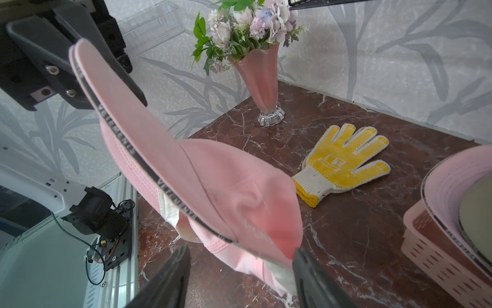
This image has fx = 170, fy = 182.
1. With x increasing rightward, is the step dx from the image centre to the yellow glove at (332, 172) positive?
yes
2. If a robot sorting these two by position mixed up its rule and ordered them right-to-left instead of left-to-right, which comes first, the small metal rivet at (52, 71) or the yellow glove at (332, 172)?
the yellow glove
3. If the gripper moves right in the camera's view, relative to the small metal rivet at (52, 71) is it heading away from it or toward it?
away from it
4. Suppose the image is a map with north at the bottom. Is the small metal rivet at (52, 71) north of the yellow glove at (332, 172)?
no
